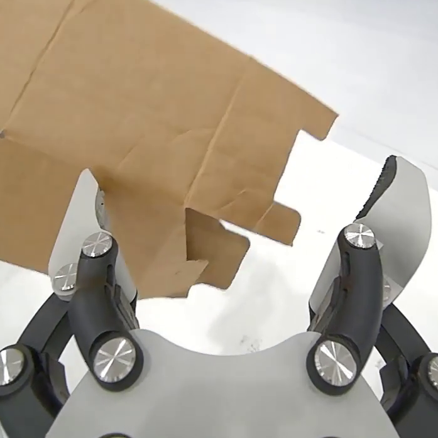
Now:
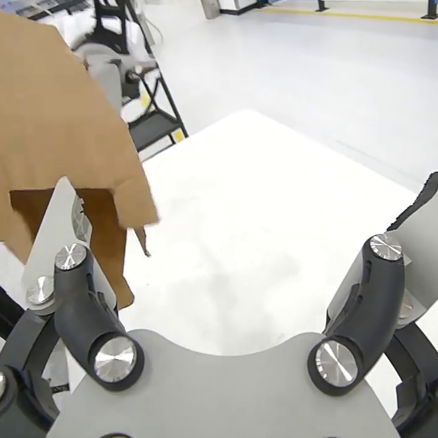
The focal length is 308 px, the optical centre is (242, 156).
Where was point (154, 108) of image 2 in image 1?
hidden
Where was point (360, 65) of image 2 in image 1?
[282, 12]
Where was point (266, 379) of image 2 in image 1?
on the gripper
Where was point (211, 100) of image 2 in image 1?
hidden
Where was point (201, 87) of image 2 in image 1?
hidden
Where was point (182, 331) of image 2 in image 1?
hidden
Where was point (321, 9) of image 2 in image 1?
out of view
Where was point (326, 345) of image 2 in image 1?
on the gripper
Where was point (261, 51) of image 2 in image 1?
out of view
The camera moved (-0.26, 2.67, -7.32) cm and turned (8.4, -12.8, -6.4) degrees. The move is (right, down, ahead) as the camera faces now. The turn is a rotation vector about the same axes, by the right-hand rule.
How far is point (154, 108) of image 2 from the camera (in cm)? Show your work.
Match in image 1: hidden, so can't triangulate
Depth by eye ≈ 158.4 cm
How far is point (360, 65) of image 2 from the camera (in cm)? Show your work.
Match in image 1: (282, 12)
Lens distortion: small
With the camera's turn undone = (282, 12) rotated by (-8.4, 12.8, 6.4) degrees = (365, 66)
Shift in x = 365 − 360 = 5 px, too small to triangulate
Depth by eye ≈ 225.4 cm
